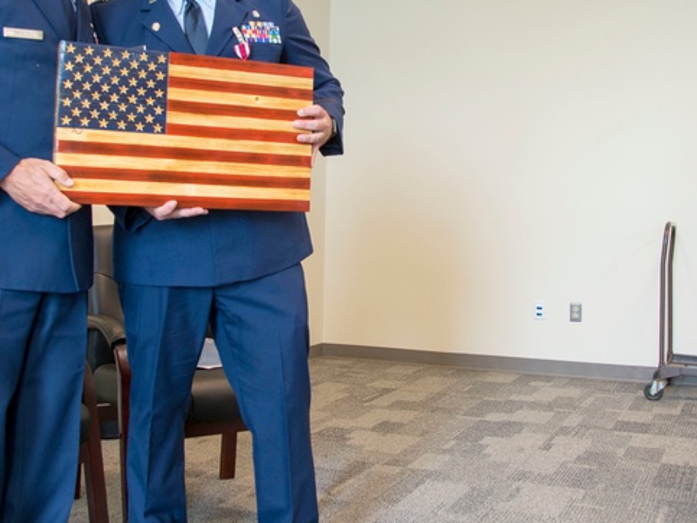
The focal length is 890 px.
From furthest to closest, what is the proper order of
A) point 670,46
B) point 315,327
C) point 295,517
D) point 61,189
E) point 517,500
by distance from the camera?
1. point 315,327
2. point 670,46
3. point 517,500
4. point 295,517
5. point 61,189

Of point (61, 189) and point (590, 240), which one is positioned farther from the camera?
point (590, 240)

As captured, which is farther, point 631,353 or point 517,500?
point 631,353

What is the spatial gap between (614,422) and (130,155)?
9.37ft

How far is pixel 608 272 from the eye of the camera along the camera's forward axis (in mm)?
5056

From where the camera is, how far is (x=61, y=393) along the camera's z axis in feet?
6.68

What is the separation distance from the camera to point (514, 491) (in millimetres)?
2978

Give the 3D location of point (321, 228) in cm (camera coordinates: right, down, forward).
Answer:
(-17, -21, 584)

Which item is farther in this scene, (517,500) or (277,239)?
(517,500)

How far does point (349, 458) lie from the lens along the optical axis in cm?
342

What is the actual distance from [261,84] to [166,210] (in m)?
0.35

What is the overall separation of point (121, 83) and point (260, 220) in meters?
0.44

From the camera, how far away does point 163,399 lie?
7.08ft

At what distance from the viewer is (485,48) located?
537 centimetres

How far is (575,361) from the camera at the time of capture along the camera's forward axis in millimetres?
5167

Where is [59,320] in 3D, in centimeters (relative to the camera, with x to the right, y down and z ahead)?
(-61, 12, 201)

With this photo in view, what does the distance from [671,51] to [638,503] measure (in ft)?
9.60

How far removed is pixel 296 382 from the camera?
2.15 meters

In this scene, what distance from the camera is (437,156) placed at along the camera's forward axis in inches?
218

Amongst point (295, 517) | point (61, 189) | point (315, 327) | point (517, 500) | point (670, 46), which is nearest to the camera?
point (61, 189)

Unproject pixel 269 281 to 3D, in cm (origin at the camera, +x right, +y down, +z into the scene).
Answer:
(-18, 4, 211)

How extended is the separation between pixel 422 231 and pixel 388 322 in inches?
24.4

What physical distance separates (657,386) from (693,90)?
166 centimetres
